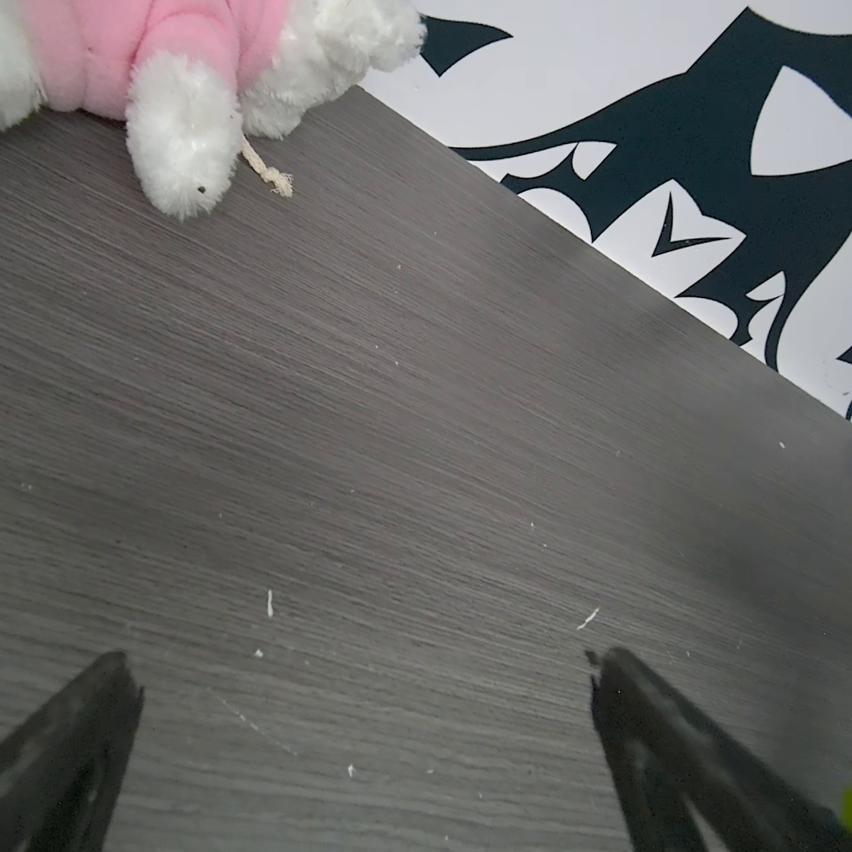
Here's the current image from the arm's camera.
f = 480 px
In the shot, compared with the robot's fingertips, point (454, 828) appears lower.
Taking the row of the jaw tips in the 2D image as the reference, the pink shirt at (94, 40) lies above it.
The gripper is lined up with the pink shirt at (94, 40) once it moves 0.109m to the left and 0.127m up.
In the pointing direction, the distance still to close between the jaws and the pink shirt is 0.180m.
